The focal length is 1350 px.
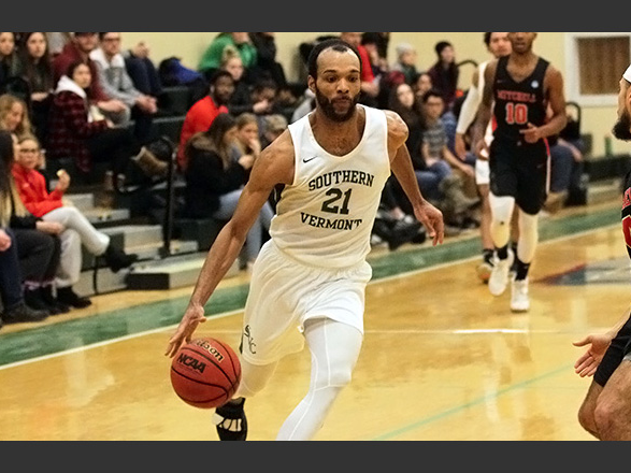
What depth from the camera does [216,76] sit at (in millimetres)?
13864

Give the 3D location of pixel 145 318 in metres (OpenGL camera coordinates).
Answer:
(-1.40, -0.68, -11.12)

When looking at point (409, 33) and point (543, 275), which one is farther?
point (409, 33)

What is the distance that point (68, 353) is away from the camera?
981 centimetres

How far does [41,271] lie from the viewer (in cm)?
1117

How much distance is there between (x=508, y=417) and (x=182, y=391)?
7.80ft

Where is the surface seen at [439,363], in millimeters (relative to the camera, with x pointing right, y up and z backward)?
(837, -863, -9160)

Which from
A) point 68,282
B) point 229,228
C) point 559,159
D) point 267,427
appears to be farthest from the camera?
point 559,159

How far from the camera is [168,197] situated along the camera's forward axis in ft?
43.6

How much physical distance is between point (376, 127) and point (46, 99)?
7.41 m

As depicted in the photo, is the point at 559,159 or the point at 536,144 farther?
the point at 559,159

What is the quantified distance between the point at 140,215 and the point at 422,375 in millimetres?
5610

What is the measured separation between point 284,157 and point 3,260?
5.39 m

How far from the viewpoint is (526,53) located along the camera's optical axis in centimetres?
1086

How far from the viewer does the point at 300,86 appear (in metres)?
17.3

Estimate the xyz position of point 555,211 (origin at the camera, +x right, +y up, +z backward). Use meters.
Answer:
(3.26, 0.34, -18.39)

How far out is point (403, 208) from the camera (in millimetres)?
15284

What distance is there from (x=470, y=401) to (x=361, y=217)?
2.32 metres

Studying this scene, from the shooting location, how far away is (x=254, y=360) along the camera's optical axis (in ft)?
20.8

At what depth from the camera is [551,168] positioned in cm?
1774

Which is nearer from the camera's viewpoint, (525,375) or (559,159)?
(525,375)

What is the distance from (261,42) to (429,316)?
20.7 ft

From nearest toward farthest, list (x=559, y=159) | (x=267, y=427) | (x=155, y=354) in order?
(x=267, y=427)
(x=155, y=354)
(x=559, y=159)
